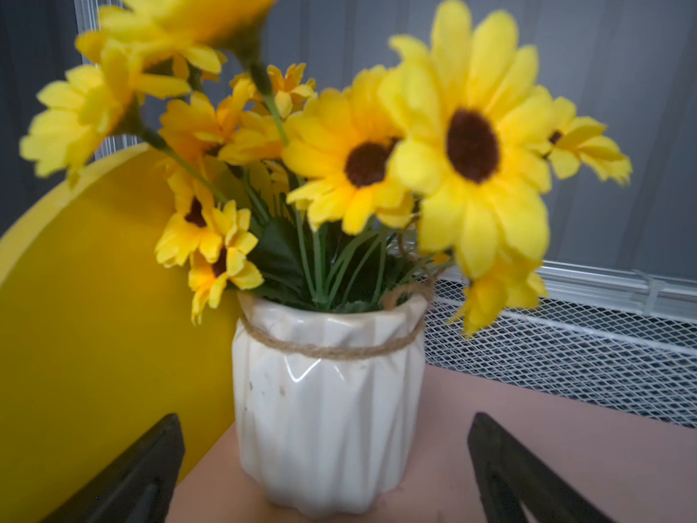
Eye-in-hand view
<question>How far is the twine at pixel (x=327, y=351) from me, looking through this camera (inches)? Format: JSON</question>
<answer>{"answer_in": 3.8}</answer>
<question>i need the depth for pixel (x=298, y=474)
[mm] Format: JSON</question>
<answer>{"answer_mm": 110}</answer>
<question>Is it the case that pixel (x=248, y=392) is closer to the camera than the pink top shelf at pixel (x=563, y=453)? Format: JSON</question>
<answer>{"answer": true}</answer>
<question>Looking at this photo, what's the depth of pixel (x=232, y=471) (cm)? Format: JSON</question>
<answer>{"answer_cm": 12.9}</answer>
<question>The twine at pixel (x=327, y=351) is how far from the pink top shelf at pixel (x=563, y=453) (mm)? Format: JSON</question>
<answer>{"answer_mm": 149}</answer>
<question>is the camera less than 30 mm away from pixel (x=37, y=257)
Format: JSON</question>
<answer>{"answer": false}</answer>
